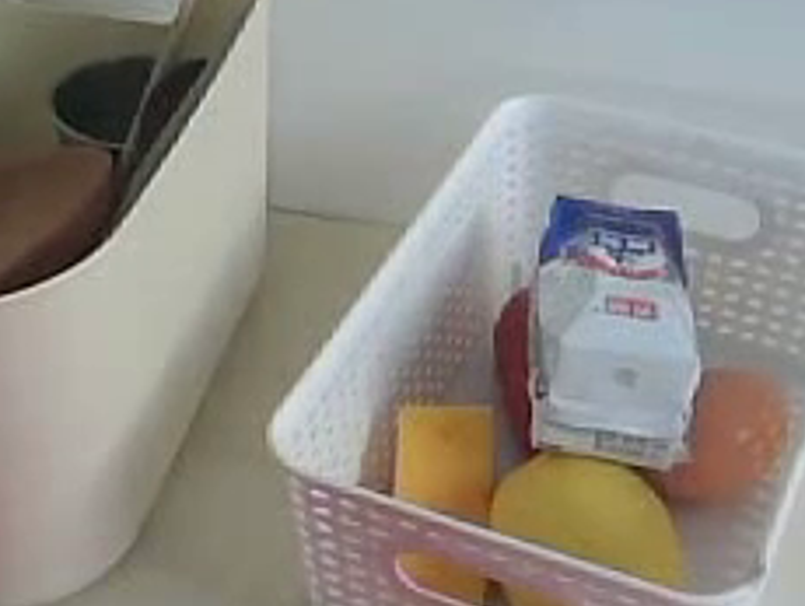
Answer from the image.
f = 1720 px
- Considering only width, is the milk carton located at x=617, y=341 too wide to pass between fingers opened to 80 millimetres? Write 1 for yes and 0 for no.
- 0
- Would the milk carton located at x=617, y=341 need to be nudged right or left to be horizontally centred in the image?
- Left.
